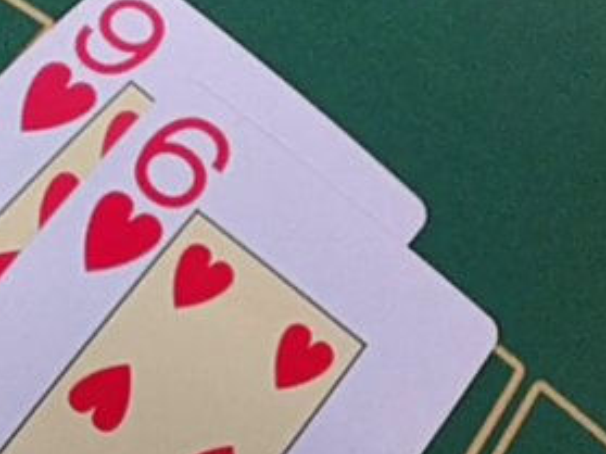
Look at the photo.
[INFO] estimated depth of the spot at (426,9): 12.6 centimetres
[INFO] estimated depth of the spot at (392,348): 10.9 centimetres
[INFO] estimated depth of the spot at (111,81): 11.0 centimetres
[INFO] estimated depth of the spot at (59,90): 10.8 centimetres
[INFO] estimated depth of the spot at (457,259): 11.5 centimetres
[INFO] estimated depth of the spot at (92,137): 10.7 centimetres
